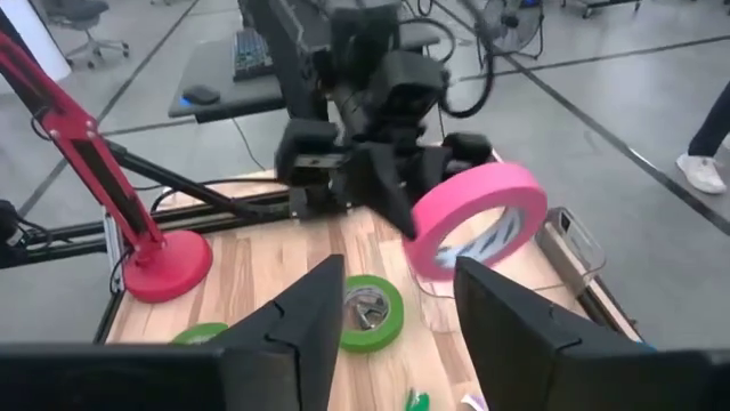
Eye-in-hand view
**Question:** distance from camera to the spot at pixel (269,90)? Tell me briefly.
**Answer:** The depth is 1.055 m.

**Question:** what is distance of the spot at pixel (489,362) to the camera
Tell me briefly.
**Answer:** About 0.080 m.

**Question:** the spot at pixel (230,99) further than 1.9 m from cam
(yes/no)
**Answer:** No

**Question:** Need depth of the spot at pixel (228,143) from the camera. Tell me briefly.
**Answer:** I'd estimate 2.712 m.

**Question:** How far away does the spot at pixel (446,267) sit from the point where this was shot? Tell me briefly.
**Answer:** Approximately 0.311 m.

